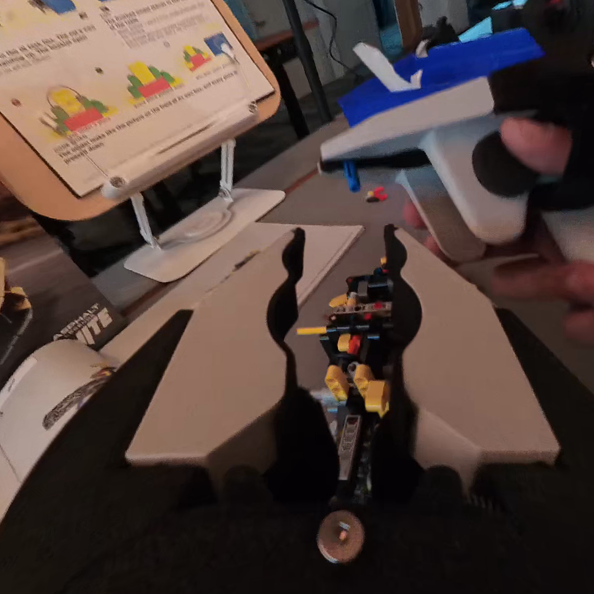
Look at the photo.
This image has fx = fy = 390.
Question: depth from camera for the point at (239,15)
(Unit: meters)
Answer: I'd say 3.980 m.

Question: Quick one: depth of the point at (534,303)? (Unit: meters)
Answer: Roughly 0.259 m from the viewpoint.

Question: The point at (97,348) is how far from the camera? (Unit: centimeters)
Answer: Maybe 45.0 cm.

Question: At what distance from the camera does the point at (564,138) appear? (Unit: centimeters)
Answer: It's roughly 11.9 cm from the lens.

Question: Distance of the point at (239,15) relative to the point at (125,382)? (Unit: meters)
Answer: Somewhere around 4.954 m.

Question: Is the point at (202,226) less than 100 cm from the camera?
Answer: Yes

